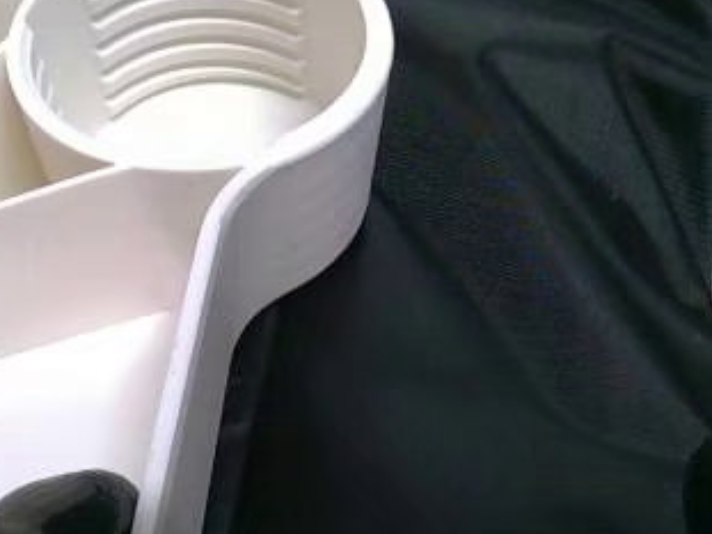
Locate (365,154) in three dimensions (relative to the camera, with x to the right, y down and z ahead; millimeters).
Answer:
(1, -16, 136)

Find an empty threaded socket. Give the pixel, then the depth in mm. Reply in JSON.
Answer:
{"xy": [202, 33], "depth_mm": 154}

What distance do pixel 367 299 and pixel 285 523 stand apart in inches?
1.66

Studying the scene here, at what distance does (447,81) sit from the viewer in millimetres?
190

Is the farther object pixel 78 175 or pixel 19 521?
pixel 78 175

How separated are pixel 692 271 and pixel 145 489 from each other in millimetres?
117

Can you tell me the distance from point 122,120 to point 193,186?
0.044 meters

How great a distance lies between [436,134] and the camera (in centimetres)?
18.0

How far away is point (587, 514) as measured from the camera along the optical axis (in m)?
0.133

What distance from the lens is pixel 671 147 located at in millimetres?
191

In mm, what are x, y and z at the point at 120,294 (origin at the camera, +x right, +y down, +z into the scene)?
(-34, 4, 133)

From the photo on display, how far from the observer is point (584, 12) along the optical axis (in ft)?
0.686

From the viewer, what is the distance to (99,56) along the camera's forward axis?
0.155 m

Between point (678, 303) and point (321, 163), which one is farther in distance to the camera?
point (678, 303)

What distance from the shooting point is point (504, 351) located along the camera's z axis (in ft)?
0.495

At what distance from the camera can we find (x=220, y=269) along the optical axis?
11.2 centimetres

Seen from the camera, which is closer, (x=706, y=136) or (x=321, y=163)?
(x=321, y=163)

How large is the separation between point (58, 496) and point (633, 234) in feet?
0.403
